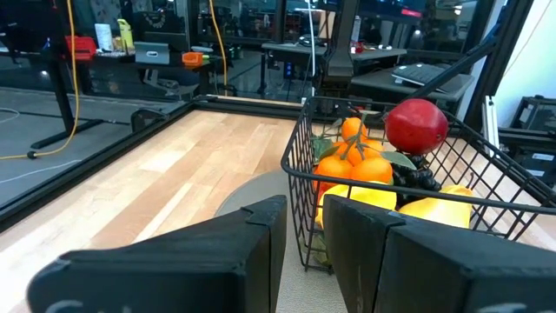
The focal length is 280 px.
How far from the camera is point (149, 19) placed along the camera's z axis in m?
2.827

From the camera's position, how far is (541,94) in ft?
9.789

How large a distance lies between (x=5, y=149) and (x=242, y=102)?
8.011 feet

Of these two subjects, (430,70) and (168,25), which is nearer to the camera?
(430,70)

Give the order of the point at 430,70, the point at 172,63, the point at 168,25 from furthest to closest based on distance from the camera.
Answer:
the point at 168,25 → the point at 172,63 → the point at 430,70

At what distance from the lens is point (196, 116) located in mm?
720

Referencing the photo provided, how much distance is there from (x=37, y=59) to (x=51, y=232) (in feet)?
7.805

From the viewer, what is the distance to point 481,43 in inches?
24.53

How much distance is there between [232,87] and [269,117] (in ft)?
9.331

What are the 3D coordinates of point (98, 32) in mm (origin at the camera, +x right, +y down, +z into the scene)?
(-1461, -1017, 2235)

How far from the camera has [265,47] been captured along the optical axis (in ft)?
3.887

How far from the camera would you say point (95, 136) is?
8.226 ft

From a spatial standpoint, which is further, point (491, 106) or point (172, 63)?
point (172, 63)

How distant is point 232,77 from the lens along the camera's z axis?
3416mm

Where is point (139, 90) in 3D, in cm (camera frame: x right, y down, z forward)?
(-172.2, -83.5, 341.3)

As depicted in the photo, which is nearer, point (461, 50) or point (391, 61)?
point (391, 61)

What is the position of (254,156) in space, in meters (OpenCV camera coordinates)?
(-0.051, -0.005, 0.542)

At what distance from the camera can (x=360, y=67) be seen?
1038mm

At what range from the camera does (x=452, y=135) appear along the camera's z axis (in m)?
0.704

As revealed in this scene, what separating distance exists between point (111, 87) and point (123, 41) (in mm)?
1487

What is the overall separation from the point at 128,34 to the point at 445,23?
328.0 cm

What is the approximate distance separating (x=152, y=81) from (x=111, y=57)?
2.646 feet

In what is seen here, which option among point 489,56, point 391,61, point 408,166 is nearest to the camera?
point 408,166
